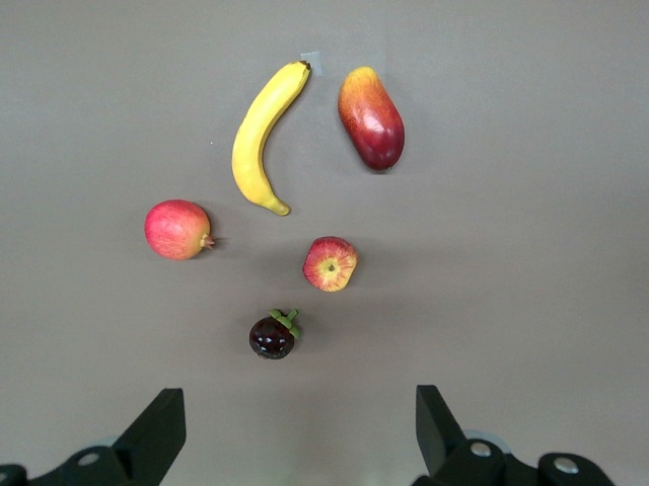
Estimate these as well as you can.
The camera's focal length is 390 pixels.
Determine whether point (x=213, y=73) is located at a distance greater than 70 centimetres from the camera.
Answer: No.
